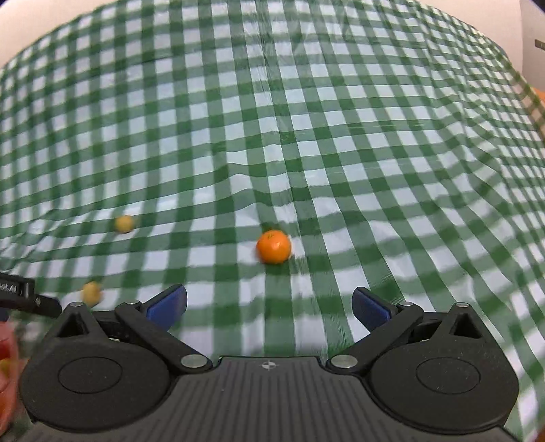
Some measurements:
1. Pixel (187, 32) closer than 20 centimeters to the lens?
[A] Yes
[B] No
B
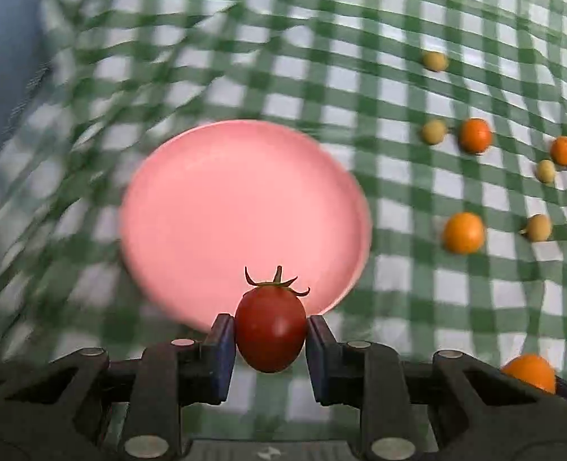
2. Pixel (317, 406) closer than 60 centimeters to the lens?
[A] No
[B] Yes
B
